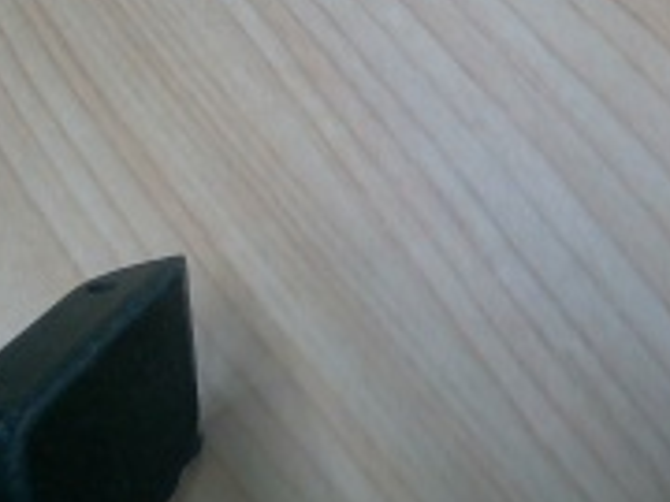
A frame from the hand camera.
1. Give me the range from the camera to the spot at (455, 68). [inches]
5.0 in.
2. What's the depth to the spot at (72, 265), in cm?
11.8 cm.
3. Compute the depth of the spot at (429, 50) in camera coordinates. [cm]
13.0 cm.
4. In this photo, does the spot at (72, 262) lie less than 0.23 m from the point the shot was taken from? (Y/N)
Y.
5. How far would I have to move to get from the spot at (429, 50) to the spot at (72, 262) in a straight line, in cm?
6.3 cm.
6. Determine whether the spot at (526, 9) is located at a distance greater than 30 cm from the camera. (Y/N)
N.
